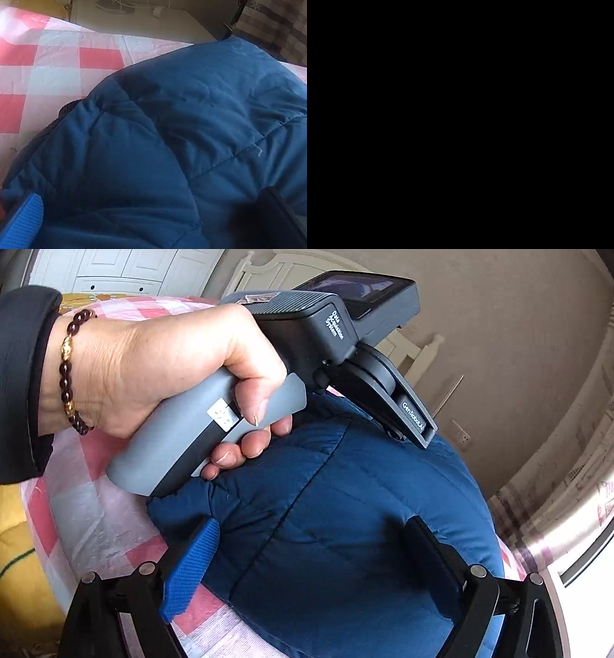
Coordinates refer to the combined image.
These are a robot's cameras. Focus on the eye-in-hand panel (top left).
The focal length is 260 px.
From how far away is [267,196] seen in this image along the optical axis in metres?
0.104

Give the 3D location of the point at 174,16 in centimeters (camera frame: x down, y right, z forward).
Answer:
(-44.2, 8.6, 101.9)

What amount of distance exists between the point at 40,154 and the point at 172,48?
33.2cm

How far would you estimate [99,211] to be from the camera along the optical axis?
0.106 metres

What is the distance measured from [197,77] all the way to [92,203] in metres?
0.091

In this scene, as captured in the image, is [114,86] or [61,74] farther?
[61,74]

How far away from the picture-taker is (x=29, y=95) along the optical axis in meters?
0.248

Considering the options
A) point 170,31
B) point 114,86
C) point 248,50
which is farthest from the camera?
point 170,31

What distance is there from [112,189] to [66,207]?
2.3cm

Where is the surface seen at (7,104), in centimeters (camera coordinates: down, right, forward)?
(-1.9, -14.1, 22.9)

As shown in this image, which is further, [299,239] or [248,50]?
[248,50]

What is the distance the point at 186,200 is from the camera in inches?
4.29

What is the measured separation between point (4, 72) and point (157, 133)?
0.746 feet

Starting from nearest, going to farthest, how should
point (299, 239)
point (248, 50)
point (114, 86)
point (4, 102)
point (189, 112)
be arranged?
point (299, 239), point (189, 112), point (114, 86), point (248, 50), point (4, 102)

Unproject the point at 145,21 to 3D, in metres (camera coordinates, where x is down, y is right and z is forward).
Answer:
(-0.366, -0.029, 0.892)

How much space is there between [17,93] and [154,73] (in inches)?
6.57

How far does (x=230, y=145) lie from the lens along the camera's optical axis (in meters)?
0.124

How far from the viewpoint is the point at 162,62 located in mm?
162

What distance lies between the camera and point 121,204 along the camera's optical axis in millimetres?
106

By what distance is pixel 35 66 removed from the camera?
0.940 ft

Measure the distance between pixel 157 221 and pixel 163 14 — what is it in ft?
3.371

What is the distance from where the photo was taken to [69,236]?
0.098 meters

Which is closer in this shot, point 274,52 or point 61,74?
point 61,74
